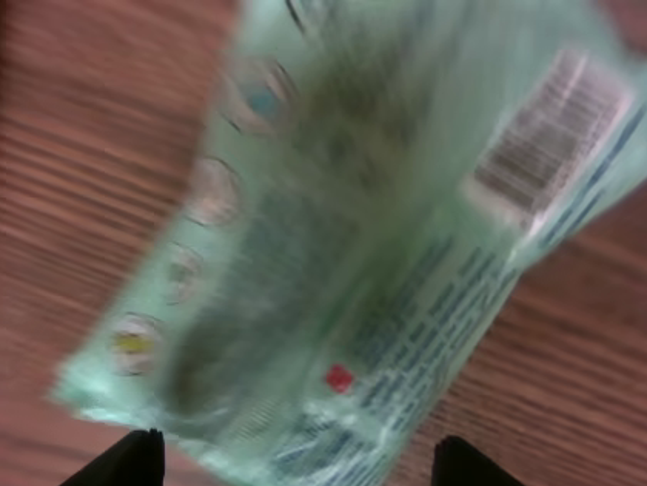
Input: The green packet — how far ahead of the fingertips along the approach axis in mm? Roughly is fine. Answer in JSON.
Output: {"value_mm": 27}
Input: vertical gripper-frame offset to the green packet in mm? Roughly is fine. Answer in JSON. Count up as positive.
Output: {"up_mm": 57}
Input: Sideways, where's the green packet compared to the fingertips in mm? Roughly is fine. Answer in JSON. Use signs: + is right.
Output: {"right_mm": 26}
